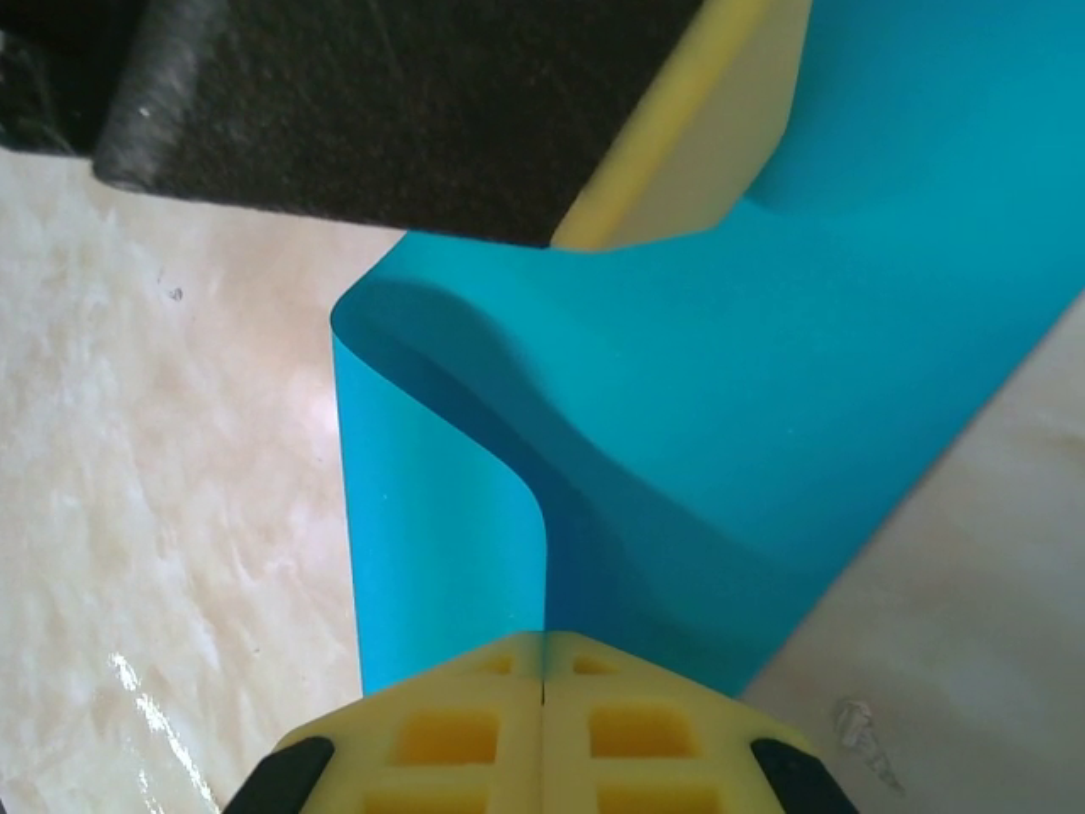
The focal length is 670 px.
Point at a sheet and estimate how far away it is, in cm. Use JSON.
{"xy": [443, 511], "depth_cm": 12.1}
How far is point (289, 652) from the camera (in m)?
0.14
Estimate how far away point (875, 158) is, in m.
0.09
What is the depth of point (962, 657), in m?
0.08
